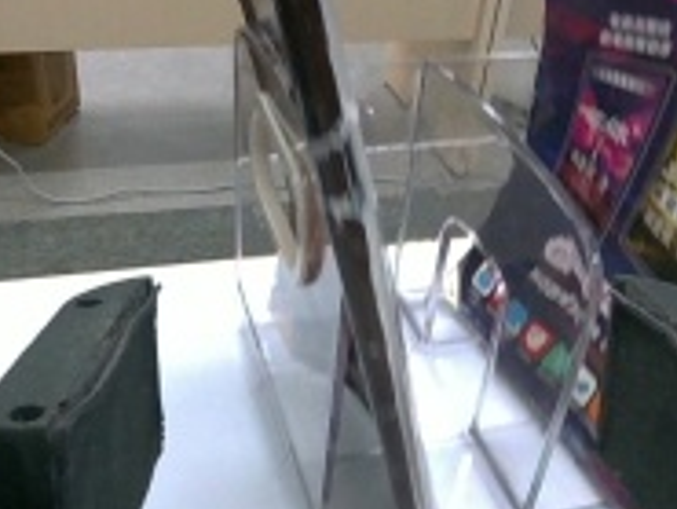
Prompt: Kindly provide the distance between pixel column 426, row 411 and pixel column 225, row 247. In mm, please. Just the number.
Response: 1247

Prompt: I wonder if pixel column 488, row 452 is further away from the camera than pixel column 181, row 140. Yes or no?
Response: no

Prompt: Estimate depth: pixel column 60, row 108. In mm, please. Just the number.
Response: 1866

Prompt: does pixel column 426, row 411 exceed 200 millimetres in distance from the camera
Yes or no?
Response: yes

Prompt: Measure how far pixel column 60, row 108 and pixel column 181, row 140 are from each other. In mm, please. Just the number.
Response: 292

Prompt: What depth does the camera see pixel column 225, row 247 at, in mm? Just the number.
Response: 1554

